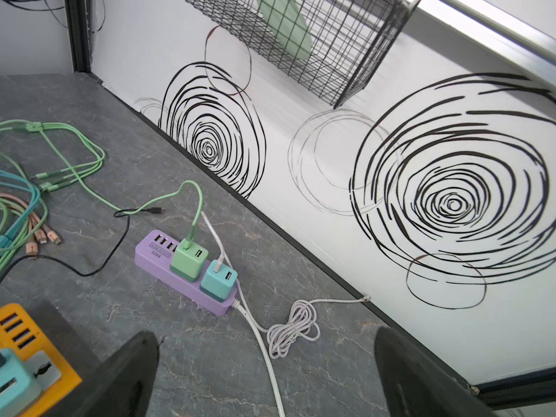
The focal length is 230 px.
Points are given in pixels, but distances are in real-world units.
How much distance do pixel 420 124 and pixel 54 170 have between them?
0.603m

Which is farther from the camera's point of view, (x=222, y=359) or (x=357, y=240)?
(x=357, y=240)

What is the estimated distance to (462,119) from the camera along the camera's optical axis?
345mm

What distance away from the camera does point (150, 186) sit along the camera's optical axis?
44.4 centimetres

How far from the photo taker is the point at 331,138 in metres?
0.441

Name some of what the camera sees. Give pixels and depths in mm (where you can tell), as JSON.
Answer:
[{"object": "coiled white cord", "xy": [291, 330]}, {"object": "light green plug", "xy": [188, 261], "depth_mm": 305}]

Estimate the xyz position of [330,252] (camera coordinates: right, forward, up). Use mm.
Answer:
(116, 534, -94)

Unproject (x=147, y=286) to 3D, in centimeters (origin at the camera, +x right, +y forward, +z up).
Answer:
(-19.0, 32.9, -10.6)

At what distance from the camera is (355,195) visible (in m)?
0.462

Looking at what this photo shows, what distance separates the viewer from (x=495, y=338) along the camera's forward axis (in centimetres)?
44.8

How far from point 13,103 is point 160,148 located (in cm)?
26.8

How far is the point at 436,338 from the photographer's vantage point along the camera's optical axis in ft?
1.639

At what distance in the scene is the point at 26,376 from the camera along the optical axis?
17.7 cm

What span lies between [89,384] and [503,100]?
46.4 centimetres

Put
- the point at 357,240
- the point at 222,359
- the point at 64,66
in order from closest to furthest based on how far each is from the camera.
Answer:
the point at 222,359, the point at 357,240, the point at 64,66

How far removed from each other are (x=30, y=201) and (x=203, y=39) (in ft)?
1.347

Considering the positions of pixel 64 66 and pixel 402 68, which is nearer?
pixel 402 68

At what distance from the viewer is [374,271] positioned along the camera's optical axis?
0.504 metres
